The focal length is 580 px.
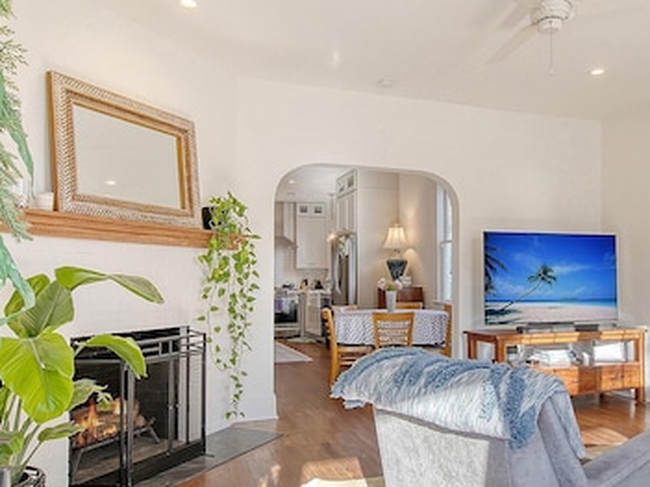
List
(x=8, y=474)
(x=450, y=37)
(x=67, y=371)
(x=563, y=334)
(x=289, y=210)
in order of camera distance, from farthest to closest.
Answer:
(x=289, y=210) → (x=563, y=334) → (x=450, y=37) → (x=67, y=371) → (x=8, y=474)

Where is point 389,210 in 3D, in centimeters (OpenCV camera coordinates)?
(111, -54, 975)

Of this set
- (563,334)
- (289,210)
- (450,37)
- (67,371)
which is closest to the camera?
(67,371)

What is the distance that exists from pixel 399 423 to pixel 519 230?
13.7 ft

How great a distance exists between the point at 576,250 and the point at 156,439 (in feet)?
13.2

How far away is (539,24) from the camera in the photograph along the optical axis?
3.26m

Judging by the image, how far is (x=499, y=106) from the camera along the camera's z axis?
219 inches

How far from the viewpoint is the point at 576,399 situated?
5.40 meters

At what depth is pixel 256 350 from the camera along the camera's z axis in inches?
184

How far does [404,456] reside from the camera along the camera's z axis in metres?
1.93

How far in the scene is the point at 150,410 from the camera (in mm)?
3520

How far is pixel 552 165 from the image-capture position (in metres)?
5.84

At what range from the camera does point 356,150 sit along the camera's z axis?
17.0 feet

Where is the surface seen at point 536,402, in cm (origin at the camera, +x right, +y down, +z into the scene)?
(56, 42, 147)

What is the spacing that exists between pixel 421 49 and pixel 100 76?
215cm

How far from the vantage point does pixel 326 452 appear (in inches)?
151

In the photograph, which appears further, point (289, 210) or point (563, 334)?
point (289, 210)

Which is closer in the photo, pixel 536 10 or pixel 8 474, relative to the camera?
pixel 8 474

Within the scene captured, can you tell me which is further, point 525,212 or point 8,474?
point 525,212

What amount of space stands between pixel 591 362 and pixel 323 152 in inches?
125

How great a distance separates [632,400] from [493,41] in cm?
351

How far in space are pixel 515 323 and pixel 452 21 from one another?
2.70 metres

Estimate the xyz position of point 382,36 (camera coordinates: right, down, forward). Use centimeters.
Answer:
(40, -140, 406)
